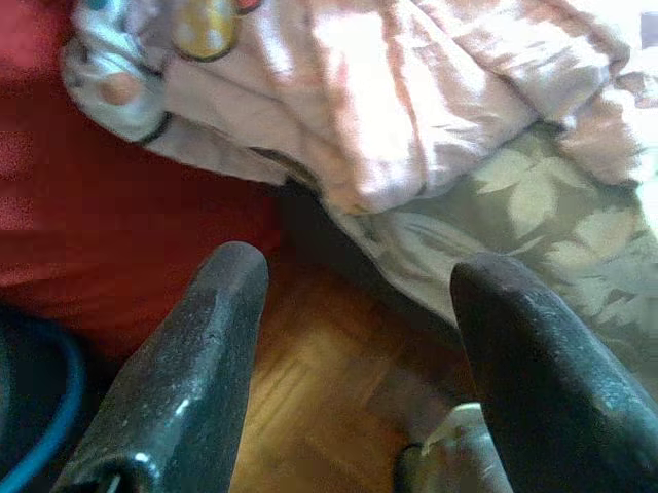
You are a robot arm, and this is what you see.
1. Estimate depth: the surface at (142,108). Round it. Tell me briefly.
Estimated at 37 cm.
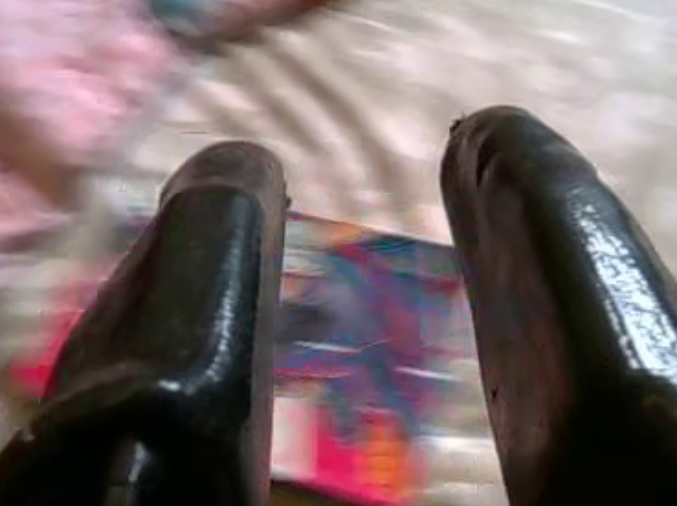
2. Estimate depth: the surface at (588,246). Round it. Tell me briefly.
Estimated at 7 cm.
